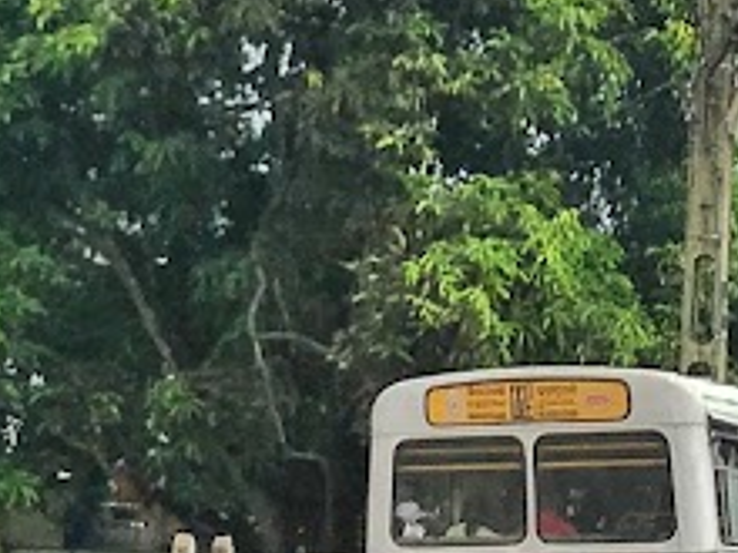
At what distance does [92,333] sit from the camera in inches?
1285

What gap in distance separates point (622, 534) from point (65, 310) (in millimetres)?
12407

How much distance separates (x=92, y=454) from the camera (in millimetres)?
32075

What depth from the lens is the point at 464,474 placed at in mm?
21342

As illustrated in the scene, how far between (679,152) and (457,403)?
12.3 m

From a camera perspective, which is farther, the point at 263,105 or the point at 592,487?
the point at 263,105

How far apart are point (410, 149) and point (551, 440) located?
9.34m

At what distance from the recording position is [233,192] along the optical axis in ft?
106

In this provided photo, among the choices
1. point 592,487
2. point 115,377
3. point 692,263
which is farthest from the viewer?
point 115,377

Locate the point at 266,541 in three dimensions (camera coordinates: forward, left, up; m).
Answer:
(33.29, 1.16, -3.01)

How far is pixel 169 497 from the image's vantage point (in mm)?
32979

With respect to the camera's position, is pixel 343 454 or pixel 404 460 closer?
pixel 404 460

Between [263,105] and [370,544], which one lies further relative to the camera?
[263,105]

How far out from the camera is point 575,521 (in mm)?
21011

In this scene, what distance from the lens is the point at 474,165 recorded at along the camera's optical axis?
103 feet

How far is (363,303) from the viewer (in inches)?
1173

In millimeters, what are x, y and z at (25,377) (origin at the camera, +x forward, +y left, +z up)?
(32011, 3699, -1096)

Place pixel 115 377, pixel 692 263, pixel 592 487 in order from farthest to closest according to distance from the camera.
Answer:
pixel 115 377 → pixel 692 263 → pixel 592 487

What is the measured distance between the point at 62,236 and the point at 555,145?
547cm

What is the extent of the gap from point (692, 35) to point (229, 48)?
517 centimetres

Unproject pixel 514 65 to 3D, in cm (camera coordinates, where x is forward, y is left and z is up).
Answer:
(3022, -151, 219)

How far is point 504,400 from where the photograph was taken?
2124 centimetres

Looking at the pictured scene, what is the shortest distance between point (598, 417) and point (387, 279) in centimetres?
891
